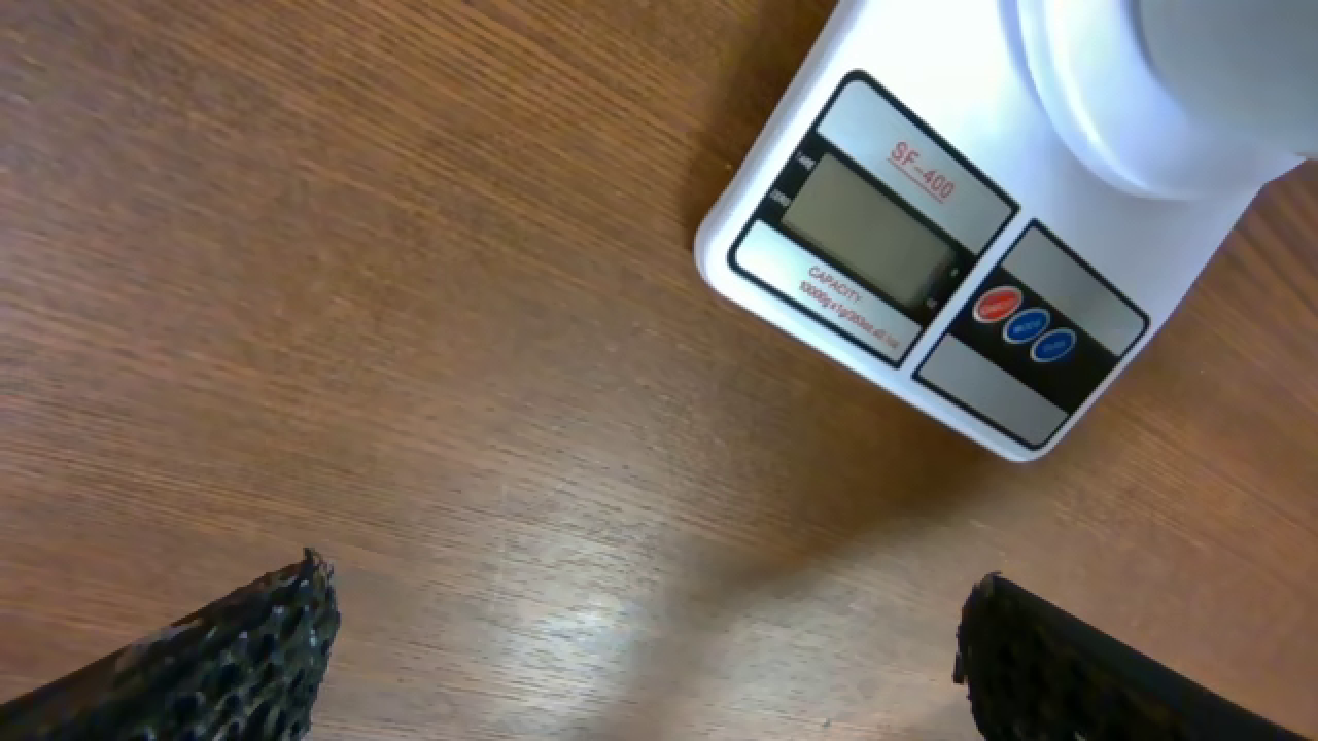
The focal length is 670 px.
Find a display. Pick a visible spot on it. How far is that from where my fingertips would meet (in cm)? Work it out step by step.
Where the fingertips would meet: pixel (653, 608), depth ≈ 9.5 cm
Display: pixel (849, 219), depth ≈ 17.5 cm
Forward = object depth - fingertip depth = 17.5 - 9.5 = 8.0 cm
Right of the fingertips ≈ 5.1 cm
Down from the fingertips ≈ -7.4 cm
Straight-line distance = √(forward² + right² + down²) = √(8.0² + 5.1² + (-7.4)²) = 12.0 cm
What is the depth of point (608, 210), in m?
0.174
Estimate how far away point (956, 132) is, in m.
0.171
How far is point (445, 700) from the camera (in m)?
0.209
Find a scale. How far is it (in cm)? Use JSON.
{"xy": [968, 243], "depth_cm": 18.7}
